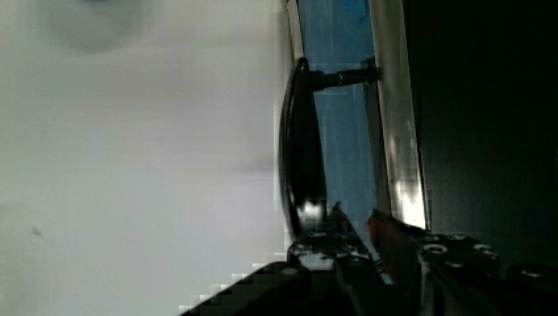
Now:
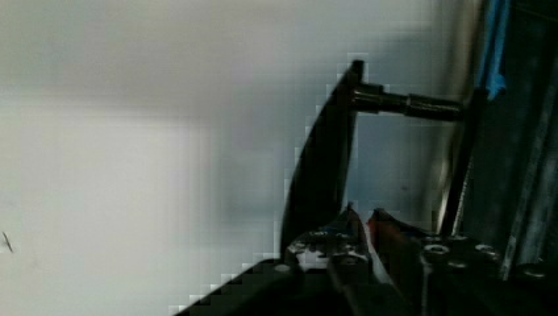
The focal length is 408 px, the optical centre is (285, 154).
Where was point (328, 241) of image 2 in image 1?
on the gripper
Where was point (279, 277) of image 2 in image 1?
on the gripper
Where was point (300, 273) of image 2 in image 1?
on the gripper
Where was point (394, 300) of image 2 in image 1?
on the gripper
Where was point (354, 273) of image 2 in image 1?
on the gripper
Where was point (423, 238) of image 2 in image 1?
on the gripper
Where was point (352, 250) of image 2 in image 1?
on the gripper
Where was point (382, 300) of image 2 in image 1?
on the gripper
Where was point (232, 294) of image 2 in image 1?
on the gripper
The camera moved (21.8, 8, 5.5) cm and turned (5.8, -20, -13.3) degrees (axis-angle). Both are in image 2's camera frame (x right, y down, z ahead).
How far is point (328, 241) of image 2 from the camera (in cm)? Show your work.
Match in image 1: it moves with the camera, so can't triangulate
Depth ≈ 13.2 cm
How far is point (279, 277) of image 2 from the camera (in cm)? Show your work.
Match in image 1: it moves with the camera, so can't triangulate
Depth ≈ 10.3 cm
